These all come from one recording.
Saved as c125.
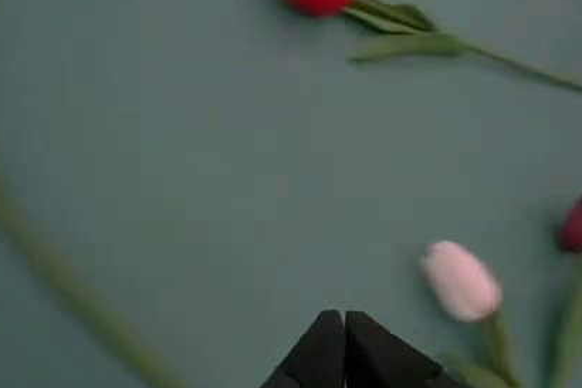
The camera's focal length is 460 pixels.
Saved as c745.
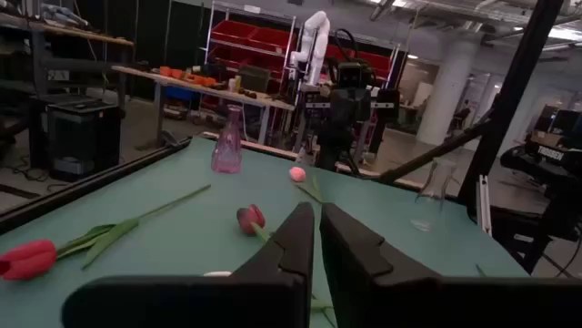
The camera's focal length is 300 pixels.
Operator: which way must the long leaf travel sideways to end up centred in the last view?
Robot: right
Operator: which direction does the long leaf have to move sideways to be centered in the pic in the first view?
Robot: left
